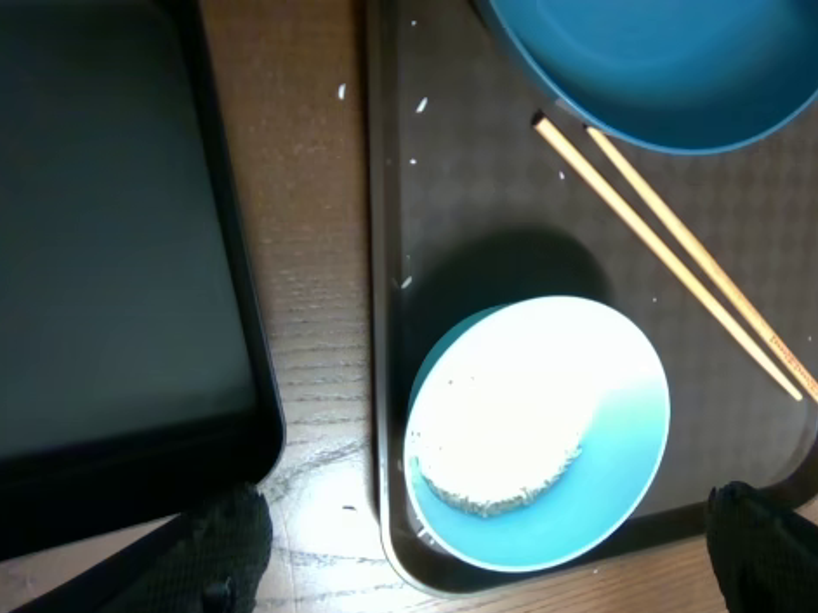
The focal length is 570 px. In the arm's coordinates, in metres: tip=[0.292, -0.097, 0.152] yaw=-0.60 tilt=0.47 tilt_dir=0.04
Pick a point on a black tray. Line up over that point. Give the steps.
Black tray: at (73, 124)
Spot straight below the gripper: (342, 325)
Gap right in the picture ≈ -0.090 m
Gap up in the picture ≈ 0.079 m
Picture right, in the arm's axes = (cos(yaw), sin(yaw)) = (cos(-0.60), sin(-0.60)) = (0.825, -0.565)
Picture up, in the arm's axes = (-sin(yaw), cos(yaw)) = (0.565, 0.825)
Move = gap right × picture right + gap up × picture up = -0.090 × (0.825, -0.565) + 0.079 × (0.565, 0.825) = (-0.030, 0.116) m
Goal = tip + move = (0.292, -0.097) + (-0.030, 0.116) = (0.262, 0.019) m
Distance to move = √((-0.030)² + 0.116²) = 0.120 m
Lined up before moving (within 0.02 m)? 0.120 ≥ 0.02, so no
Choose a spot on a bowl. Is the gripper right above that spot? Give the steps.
Bowl: at (560, 339)
Spot straight below the gripper: (342, 325)
Gap right in the picture ≈ 0.098 m
Gap up in the picture ≈ -0.009 m
Picture right, in the arm's axes = (cos(yaw), sin(yaw)) = (cos(-0.60), sin(-0.60)) = (0.825, -0.565)
Picture up, in the arm's axes = (-sin(yaw), cos(yaw)) = (0.565, 0.825)
Move = gap right × picture right + gap up × picture up = 0.098 × (0.825, -0.565) + (-0.009) × (0.565, 0.825) = (0.076, -0.063) m
Goal = tip + move = (0.292, -0.097) + (0.076, -0.063) = (0.368, -0.160) m
Distance to move = √(0.076² + (-0.063)²) = 0.099 m
Lined up (within 0.02 m)? 0.099 ≥ 0.02, so no
